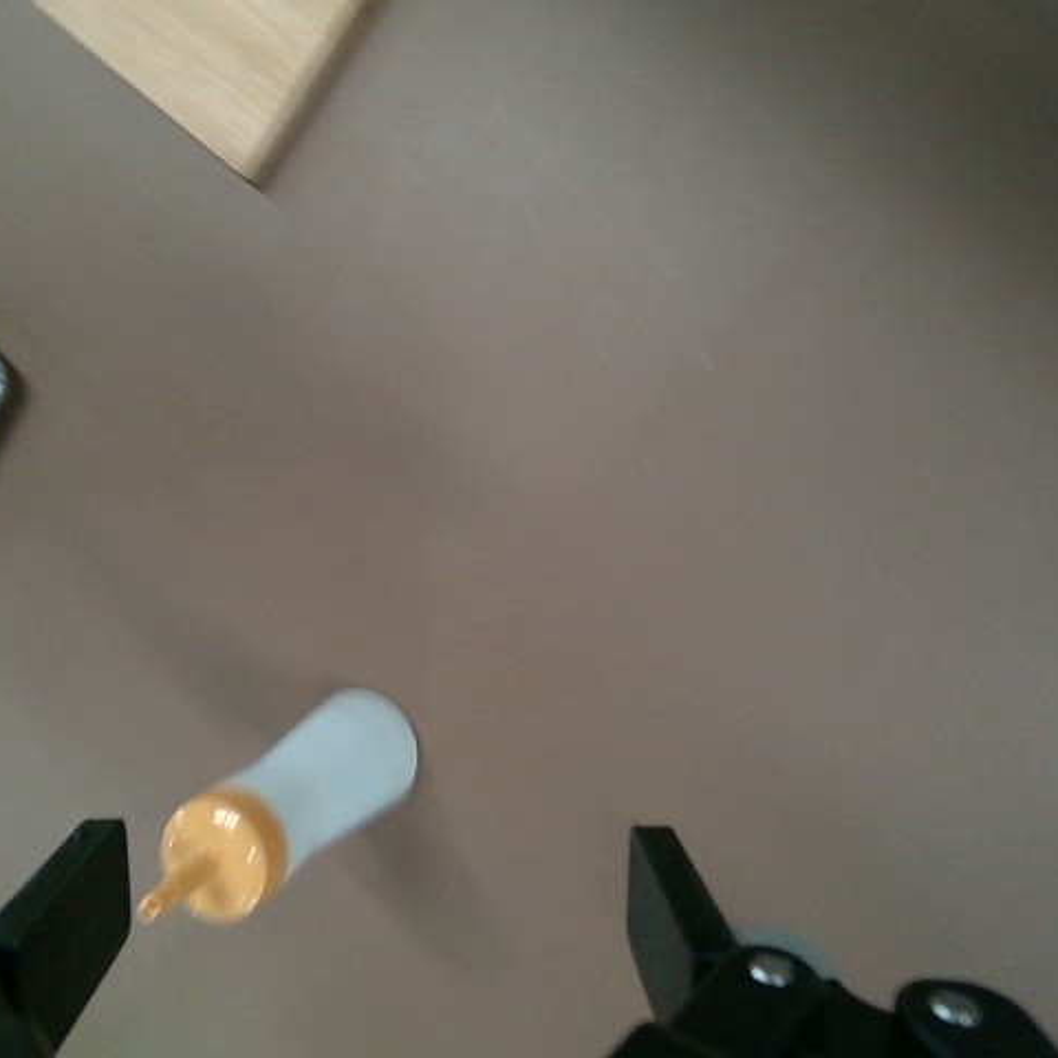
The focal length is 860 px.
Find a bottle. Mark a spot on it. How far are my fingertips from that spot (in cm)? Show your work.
Where the fingertips would meet: at (385, 843), depth ≈ 16.4 cm
Bottle: at (340, 770), depth ≈ 43.9 cm
Forward = object depth − fingertip depth = 43.9 − 16.4 = 27.5 cm
Right of the fingertips ≈ -4.1 cm
Down from the fingertips ≈ 6.2 cm
Distance = √(forward² + right² + down²) = √(27.5² + (-4.1)² + 6.2²) = 28.5 cm
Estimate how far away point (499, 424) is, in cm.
46.5
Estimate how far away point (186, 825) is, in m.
0.368
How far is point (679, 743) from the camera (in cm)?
43.8
